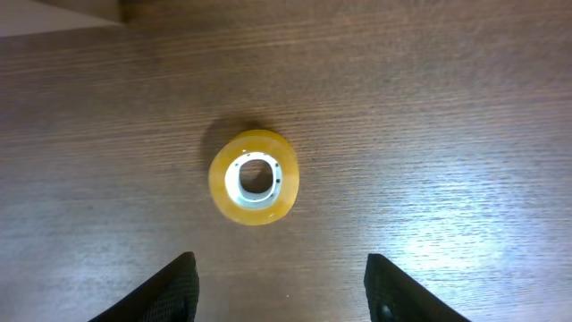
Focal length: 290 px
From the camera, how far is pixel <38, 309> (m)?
~0.23 metres
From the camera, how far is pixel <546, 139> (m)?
~0.17 metres
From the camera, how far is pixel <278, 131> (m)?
~0.18 metres
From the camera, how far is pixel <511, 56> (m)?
~0.16 metres
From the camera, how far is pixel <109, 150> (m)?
~0.19 metres
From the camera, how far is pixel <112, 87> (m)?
~0.18 metres
